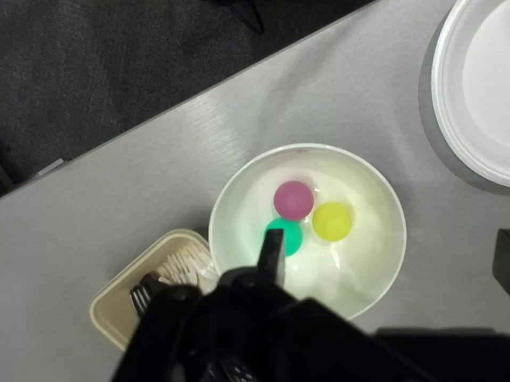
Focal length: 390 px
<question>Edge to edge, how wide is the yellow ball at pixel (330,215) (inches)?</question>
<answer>approx. 1.5 in</answer>
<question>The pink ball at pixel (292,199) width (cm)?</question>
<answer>approx. 3.8 cm</answer>
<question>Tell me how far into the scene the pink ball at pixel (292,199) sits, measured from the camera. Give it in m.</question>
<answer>approx. 0.371 m</answer>
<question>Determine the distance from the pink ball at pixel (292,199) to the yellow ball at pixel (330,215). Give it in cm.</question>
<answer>approx. 4.1 cm</answer>
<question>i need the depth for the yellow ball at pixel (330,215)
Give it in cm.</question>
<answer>approx. 38.3 cm</answer>
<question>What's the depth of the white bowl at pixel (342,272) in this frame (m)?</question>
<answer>approx. 0.413 m</answer>
